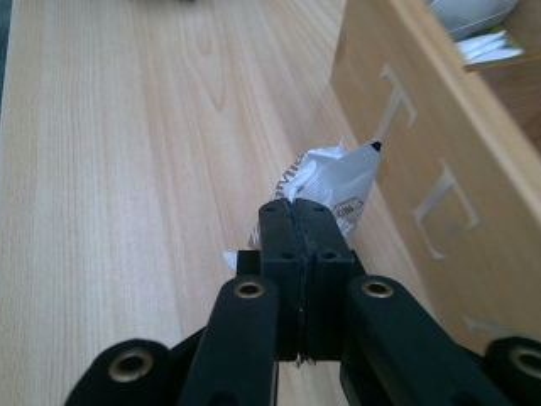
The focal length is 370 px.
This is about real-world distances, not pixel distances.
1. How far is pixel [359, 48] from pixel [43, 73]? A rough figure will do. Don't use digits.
nineteen centimetres
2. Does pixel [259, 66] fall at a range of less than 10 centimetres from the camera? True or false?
false
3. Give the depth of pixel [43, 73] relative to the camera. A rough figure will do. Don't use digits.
twenty-three centimetres
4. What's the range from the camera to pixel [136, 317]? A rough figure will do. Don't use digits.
sixteen centimetres
